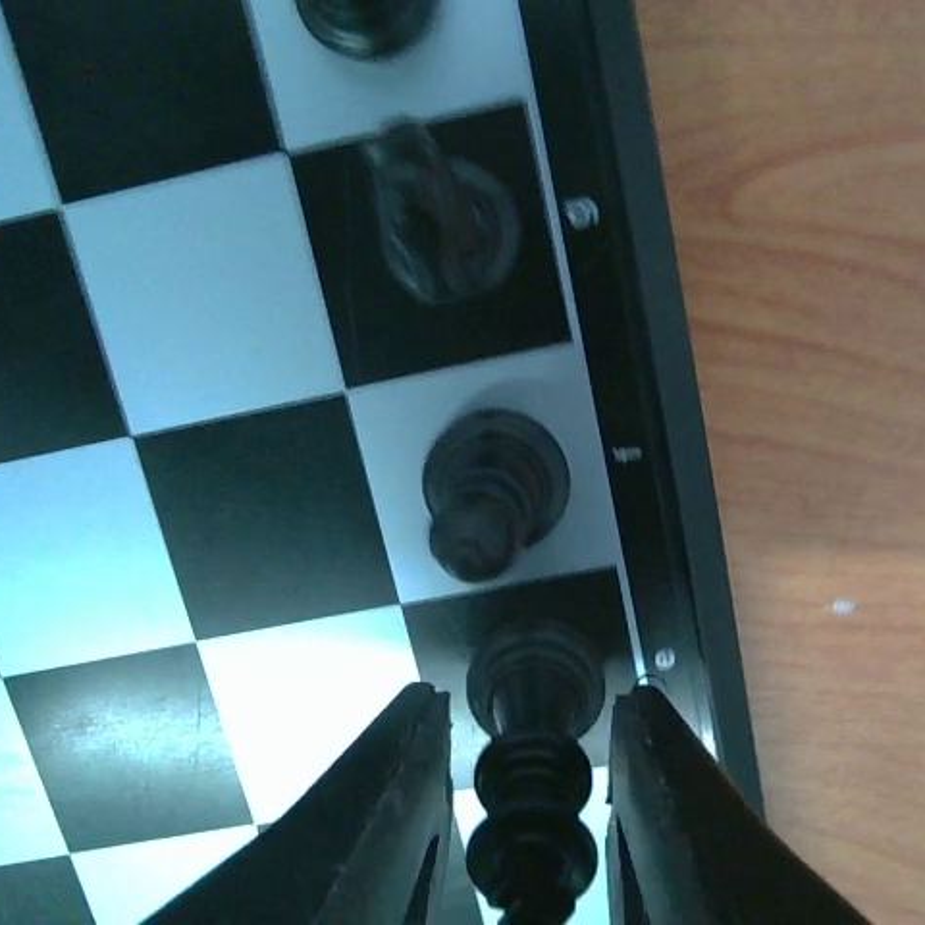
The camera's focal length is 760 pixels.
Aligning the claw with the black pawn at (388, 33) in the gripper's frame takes 0.018 metres left and 0.079 metres up.
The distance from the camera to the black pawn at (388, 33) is 0.088 metres.
